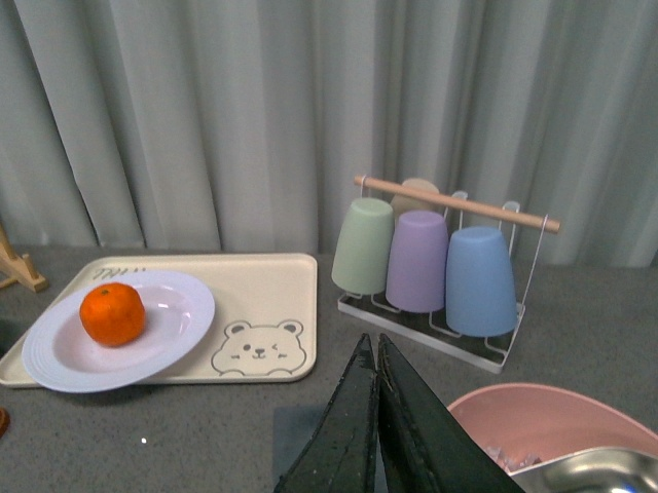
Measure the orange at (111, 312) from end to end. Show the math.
True span ≈ 7.8 cm
Edge pixels: (100, 285), (124, 343)
Apparent span = √((124 − 100)² + (343 − 285)²) = 63 px
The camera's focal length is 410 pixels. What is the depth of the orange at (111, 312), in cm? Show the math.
Depth = focal length × true span / apparent span = 410 × 7.8 / 63 = 50.8 cm
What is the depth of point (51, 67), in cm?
56.1
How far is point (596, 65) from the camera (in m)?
0.568
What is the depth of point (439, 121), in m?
0.614
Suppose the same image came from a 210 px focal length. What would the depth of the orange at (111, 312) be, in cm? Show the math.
Depth = focal length × true span / apparent span = 210 × 7.8 / 63 = 26.0 cm
